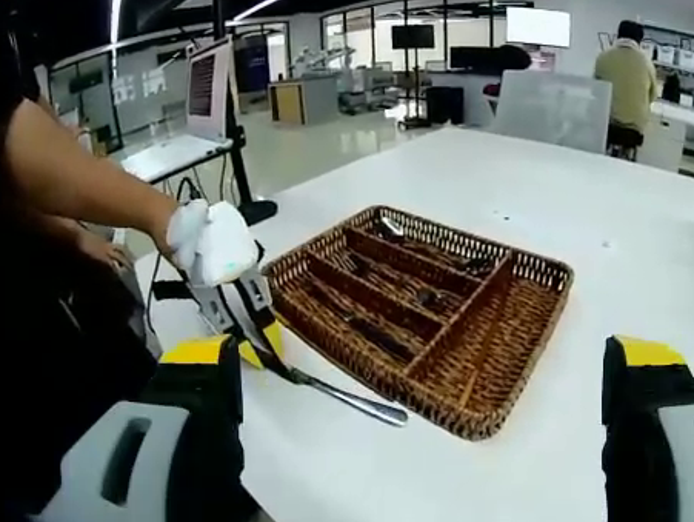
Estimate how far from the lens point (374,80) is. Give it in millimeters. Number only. 5172
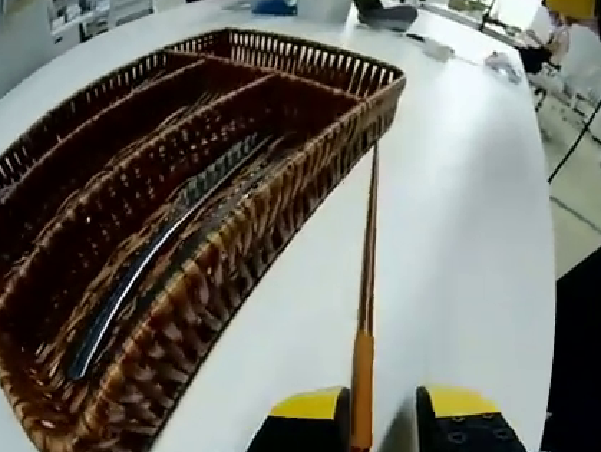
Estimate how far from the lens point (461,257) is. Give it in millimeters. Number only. 175
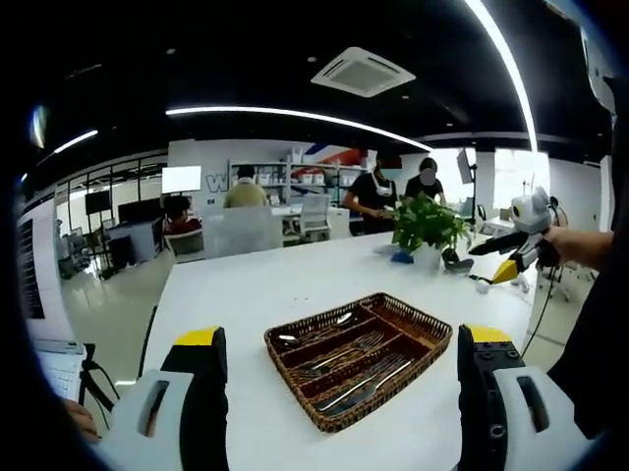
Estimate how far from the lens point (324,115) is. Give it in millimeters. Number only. 3707
